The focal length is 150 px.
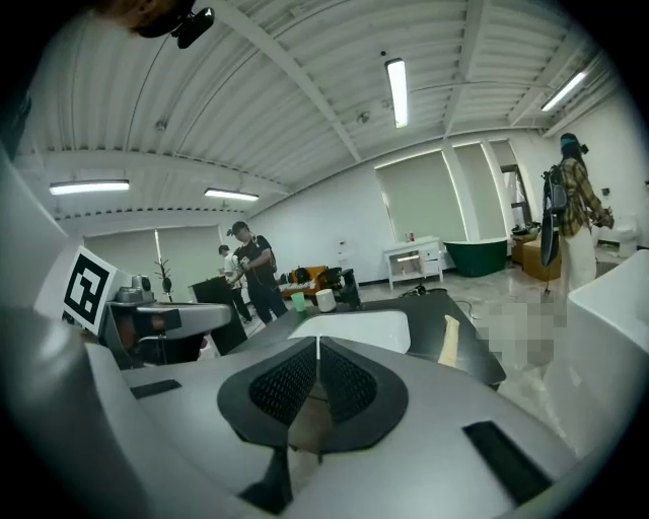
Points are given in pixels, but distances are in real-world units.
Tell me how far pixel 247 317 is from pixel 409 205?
4.180 m

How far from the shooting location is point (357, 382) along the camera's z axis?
0.262 feet

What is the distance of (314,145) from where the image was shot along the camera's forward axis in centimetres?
238.8

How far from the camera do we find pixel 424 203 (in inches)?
110.08

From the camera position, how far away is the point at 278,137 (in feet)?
6.423

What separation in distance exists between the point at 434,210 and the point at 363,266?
1.993 meters

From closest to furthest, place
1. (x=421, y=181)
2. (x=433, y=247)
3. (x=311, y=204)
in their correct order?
(x=433, y=247) → (x=421, y=181) → (x=311, y=204)

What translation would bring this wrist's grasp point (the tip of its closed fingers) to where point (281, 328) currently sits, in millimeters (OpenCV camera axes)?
(-177, 267, 560)

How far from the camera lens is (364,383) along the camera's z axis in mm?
77

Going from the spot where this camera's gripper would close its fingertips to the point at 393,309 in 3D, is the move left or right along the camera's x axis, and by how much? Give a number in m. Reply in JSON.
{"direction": "right", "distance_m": 0.305}

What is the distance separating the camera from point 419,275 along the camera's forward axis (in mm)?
2518

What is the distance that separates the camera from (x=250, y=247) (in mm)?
1758

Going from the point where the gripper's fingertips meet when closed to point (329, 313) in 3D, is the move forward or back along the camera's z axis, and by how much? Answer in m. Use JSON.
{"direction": "forward", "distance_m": 0.604}

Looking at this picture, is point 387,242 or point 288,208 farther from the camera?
point 288,208

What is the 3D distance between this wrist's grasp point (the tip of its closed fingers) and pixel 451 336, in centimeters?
38.7

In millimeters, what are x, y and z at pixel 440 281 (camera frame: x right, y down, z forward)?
(2177, 388, 2373)

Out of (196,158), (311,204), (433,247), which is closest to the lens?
(196,158)

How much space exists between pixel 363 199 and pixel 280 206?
2310 millimetres

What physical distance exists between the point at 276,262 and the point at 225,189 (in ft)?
7.889

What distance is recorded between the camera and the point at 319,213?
3.727m

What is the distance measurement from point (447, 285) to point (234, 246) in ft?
17.364

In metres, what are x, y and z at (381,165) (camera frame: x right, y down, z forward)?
(1.358, -2.113, 2.991)

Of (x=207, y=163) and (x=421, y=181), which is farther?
(x=421, y=181)

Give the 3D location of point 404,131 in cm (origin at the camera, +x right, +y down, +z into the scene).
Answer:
(161.4, -250.7, 224.8)

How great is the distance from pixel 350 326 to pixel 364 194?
130.84 inches

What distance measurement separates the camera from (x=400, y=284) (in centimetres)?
292.0
